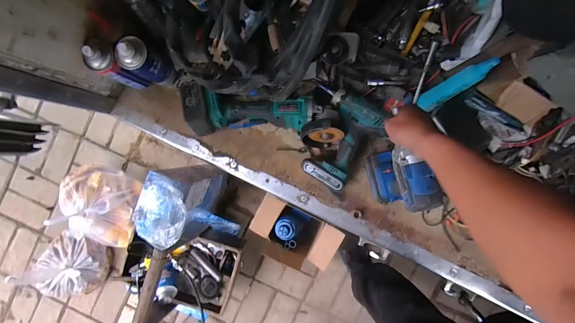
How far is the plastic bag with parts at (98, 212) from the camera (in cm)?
94.6
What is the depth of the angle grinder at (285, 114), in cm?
63.1
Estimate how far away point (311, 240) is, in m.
0.766
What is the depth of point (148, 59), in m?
0.589
